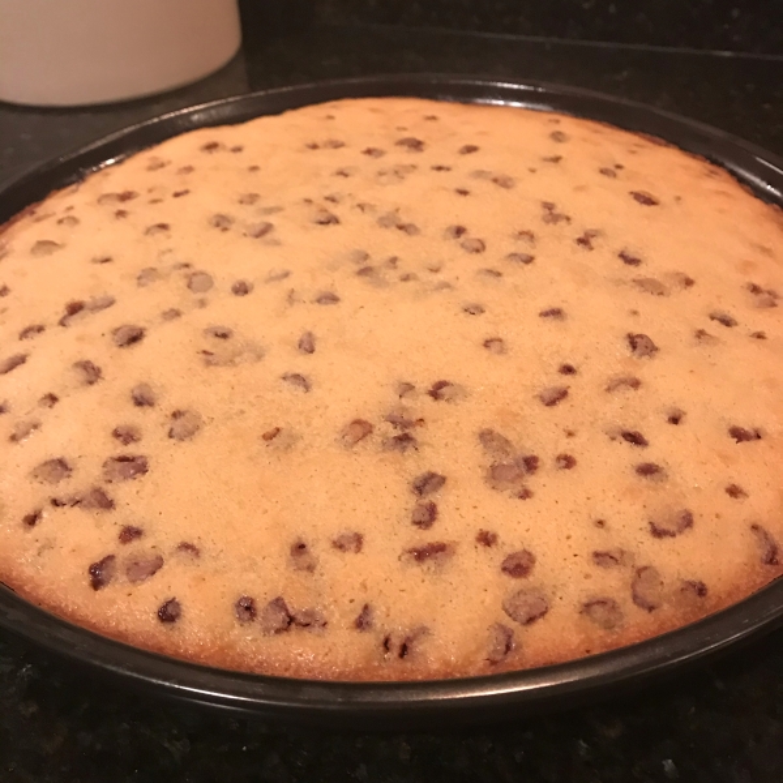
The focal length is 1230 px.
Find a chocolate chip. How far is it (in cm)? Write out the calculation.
Pixel: (526, 606)
Edge pixels: (503, 610), (548, 602)
Span in pixels = √((548 - 503)² + (610 - 602)²) = 46 px
Real span ≈ 1.3 cm
Depth = focal length × real span / span in pixels = 1230 × 1.3 / 46 = 34.8 cm
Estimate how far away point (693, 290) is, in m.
0.459
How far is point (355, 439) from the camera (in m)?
0.404
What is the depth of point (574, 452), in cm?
39.6
